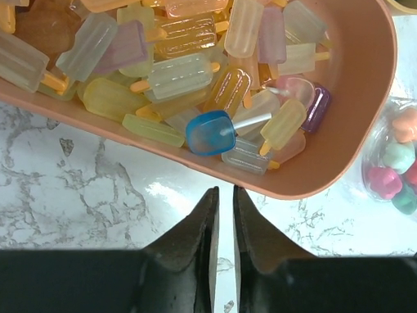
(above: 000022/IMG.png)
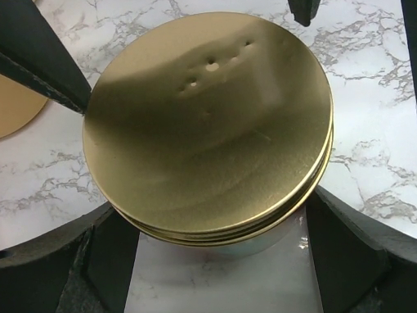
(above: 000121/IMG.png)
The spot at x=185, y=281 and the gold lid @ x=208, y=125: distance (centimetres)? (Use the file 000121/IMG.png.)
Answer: 8.4
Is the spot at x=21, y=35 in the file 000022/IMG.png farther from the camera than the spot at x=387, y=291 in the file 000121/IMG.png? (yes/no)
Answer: yes
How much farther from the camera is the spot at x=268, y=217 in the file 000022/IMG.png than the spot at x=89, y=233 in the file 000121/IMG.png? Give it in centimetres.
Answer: 11.5
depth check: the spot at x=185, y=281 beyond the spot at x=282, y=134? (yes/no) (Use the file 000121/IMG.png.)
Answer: yes
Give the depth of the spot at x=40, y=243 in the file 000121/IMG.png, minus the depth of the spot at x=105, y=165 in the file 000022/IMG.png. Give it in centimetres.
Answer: -7.7
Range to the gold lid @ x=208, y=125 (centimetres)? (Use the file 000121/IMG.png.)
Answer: 9.8
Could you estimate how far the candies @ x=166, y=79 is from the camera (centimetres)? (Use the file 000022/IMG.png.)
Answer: 13.6
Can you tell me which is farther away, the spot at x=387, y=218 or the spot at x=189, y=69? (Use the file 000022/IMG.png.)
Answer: spot at x=387, y=218
